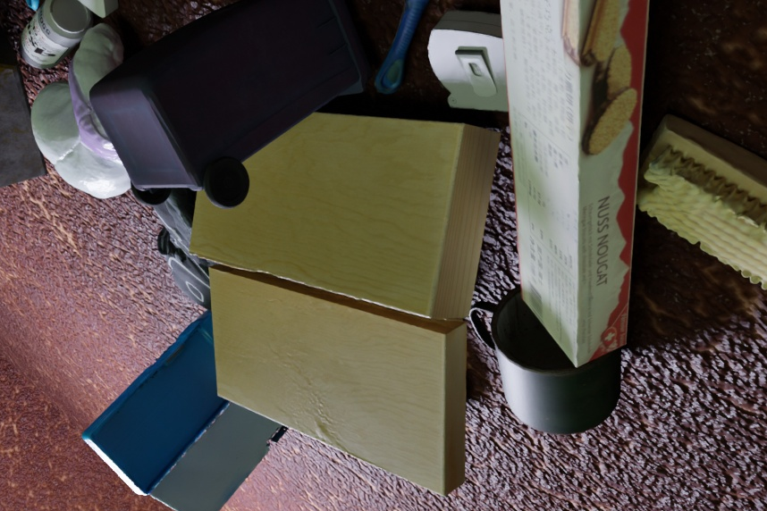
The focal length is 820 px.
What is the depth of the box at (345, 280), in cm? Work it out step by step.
Edge pixels: (434, 120), (434, 492)
True span ≈ 27.7 cm
Apparent span = 492 - 120 = 372 px
Depth = focal length · true span / apparent span = 820 · 27.7 / 372 = 61.1 cm
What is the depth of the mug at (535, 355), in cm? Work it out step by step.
Edge pixels: (471, 316), (616, 405)
True span ≈ 12.0 cm
Apparent span = √((616 - 471)² + (405 - 316)²) = 170 px
Depth = focal length · true span / apparent span = 820 · 12.0 / 170 = 57.9 cm
